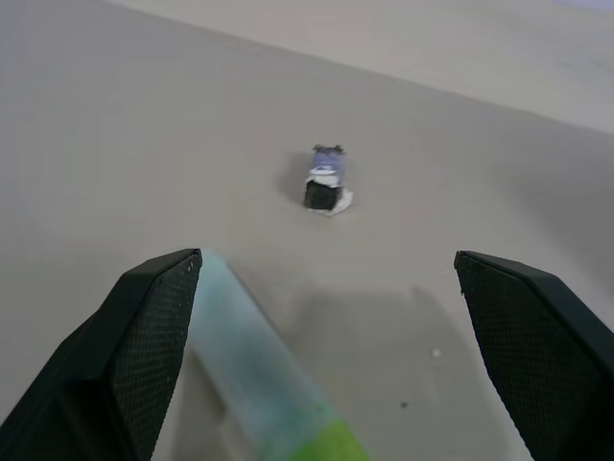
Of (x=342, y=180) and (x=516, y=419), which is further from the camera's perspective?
(x=342, y=180)

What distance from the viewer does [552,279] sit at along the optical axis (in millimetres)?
75

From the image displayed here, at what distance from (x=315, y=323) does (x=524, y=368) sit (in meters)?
0.07

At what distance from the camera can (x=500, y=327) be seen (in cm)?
8.3

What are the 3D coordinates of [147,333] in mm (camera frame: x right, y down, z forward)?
(-29, 19, 69)

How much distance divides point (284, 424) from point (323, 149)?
11.3cm

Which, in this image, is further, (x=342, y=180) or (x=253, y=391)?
(x=342, y=180)

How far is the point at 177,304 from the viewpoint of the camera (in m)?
0.09

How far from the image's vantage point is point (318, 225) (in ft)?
0.51

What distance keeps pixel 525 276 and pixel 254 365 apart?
7.4 centimetres

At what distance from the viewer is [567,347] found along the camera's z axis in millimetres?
63

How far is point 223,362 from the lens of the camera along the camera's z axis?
11.0 centimetres

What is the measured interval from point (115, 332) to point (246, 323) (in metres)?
0.06

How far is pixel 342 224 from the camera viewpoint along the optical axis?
6.22 inches

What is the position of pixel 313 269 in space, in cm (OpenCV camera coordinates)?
(0.2, 1.4, 14.1)

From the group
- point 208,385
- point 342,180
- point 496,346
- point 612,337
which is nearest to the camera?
point 612,337

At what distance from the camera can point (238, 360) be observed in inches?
4.33
